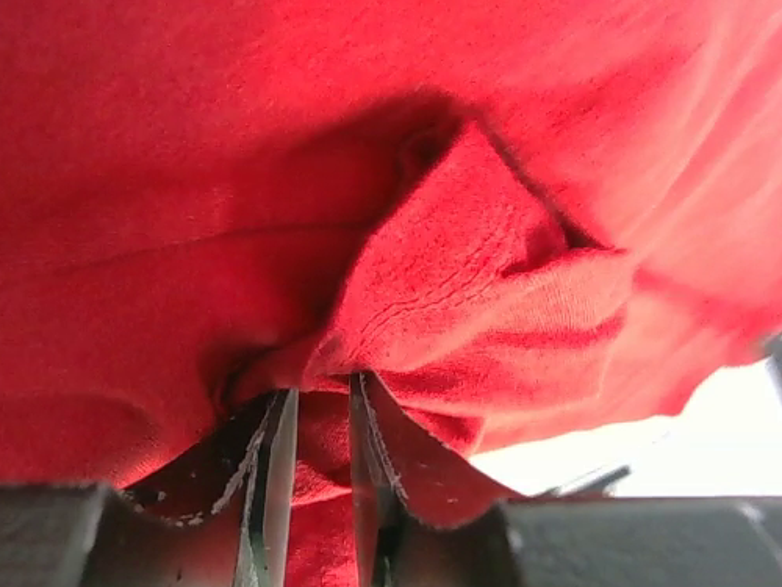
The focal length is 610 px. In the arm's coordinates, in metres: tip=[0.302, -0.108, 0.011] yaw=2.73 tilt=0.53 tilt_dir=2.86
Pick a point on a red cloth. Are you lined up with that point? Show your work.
Red cloth: at (149, 176)
Where the gripper would land: (316, 376)
Gap right in the image ≈ -0.024 m
Gap up in the image ≈ 0.058 m
Image right, in the arm's axes = (cos(yaw), sin(yaw)) = (cos(2.73), sin(2.73)) = (-0.916, 0.400)
Image up, in the arm's axes = (-sin(yaw), cos(yaw)) = (-0.400, -0.916)
Move = gap right × image right + gap up × image up = -0.024 × (-0.916, 0.400) + 0.058 × (-0.400, -0.916) = (-0.001, -0.063) m
Goal = tip + move = (0.302, -0.108) + (-0.001, -0.063) = (0.301, -0.171) m
Distance to move = √((-0.001)² + (-0.063)²) = 0.063 m
Lined up (within 0.02 m)? 0.063 ≥ 0.02, so no
